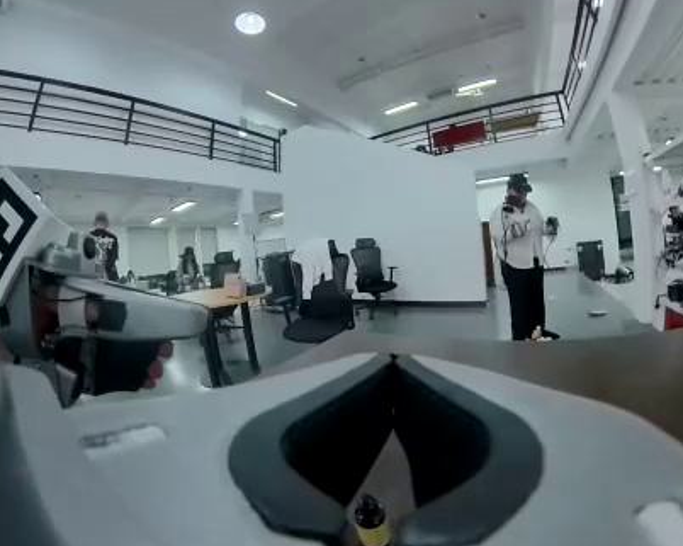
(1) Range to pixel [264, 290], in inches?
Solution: 86.6 in
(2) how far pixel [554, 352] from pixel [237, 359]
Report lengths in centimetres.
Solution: 287.4 cm
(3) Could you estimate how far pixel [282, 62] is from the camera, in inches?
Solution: 200.5 in
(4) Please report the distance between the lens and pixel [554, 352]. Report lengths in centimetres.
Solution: 50.0 cm
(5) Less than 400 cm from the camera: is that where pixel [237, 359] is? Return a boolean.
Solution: True
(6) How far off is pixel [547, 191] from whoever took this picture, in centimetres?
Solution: 393.8 cm
